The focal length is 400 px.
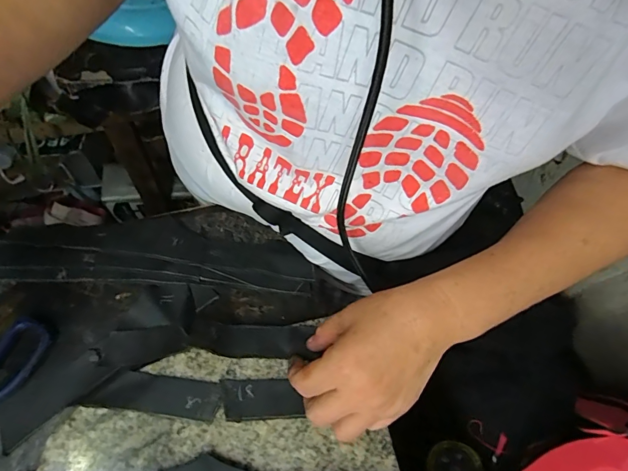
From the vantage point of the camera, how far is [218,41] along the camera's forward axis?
0.704 ft

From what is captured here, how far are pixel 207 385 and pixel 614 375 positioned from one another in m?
0.628

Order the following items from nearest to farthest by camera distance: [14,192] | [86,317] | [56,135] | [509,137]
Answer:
[509,137] → [86,317] → [56,135] → [14,192]

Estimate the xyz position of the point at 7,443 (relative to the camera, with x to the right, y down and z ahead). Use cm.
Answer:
(-24.3, 16.5, 31.7)

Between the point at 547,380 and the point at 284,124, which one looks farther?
the point at 547,380

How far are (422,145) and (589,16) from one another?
0.096 meters

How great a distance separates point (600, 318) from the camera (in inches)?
25.03

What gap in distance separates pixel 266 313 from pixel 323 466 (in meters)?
0.133

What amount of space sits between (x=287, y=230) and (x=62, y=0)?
0.237 meters

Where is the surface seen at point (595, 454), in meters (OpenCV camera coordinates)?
(0.293, 0.228, 0.416)

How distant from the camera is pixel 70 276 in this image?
1.202ft

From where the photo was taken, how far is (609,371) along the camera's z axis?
0.620 m

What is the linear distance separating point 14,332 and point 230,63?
30.1cm

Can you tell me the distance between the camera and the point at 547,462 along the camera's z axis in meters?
0.450

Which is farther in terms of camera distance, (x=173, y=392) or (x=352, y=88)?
(x=173, y=392)

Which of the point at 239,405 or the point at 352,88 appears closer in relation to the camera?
the point at 352,88

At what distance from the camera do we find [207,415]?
0.315m

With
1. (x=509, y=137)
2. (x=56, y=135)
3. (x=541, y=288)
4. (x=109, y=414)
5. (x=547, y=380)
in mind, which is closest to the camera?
(x=509, y=137)

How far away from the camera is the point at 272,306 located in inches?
14.73

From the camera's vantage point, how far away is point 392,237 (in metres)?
0.335

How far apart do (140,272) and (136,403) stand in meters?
0.115

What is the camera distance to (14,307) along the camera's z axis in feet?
1.170

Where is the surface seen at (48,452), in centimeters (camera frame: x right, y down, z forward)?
(-19.8, 16.2, 29.8)
